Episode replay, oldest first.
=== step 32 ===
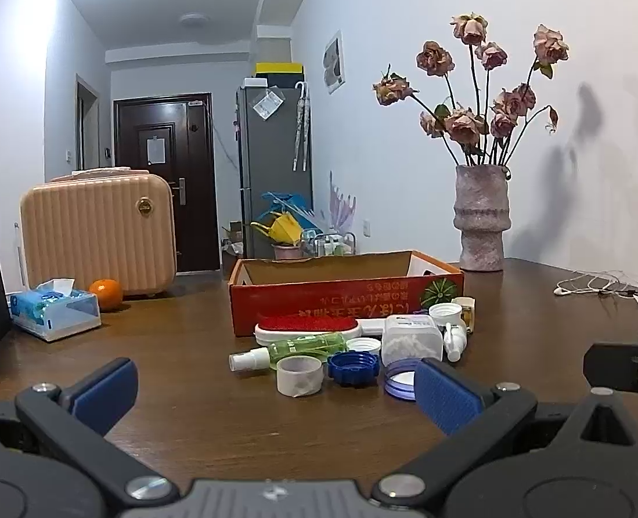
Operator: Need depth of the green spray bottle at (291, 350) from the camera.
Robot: About 456 mm
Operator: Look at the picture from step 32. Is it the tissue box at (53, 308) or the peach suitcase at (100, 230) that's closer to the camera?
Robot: The tissue box
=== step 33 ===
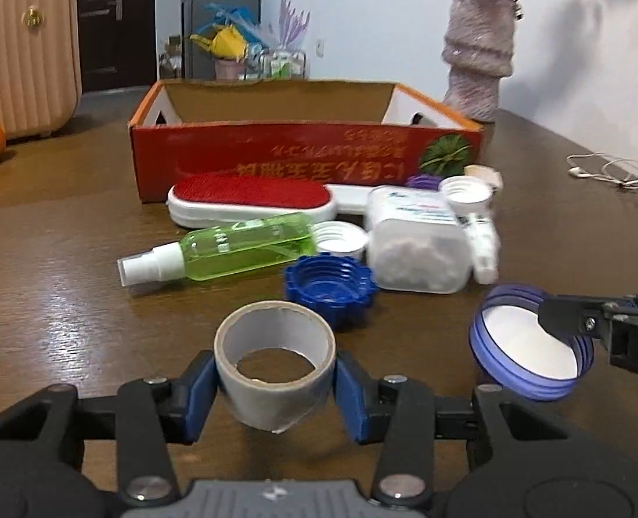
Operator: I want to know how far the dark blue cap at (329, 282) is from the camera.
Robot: About 271 mm
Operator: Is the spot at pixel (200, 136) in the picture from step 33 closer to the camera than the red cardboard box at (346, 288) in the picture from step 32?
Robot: Yes
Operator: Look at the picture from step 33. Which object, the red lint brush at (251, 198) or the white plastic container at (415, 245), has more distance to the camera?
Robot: The red lint brush
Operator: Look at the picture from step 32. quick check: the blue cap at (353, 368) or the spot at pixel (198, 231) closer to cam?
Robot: The blue cap at (353, 368)
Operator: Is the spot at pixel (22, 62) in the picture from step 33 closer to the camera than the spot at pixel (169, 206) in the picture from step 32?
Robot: Yes
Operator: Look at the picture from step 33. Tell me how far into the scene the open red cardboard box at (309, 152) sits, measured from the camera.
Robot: About 371 mm
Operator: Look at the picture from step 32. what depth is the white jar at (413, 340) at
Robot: About 448 mm
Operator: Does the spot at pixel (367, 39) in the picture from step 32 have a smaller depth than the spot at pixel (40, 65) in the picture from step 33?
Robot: No
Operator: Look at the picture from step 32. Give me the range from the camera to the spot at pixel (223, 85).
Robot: About 4858 mm
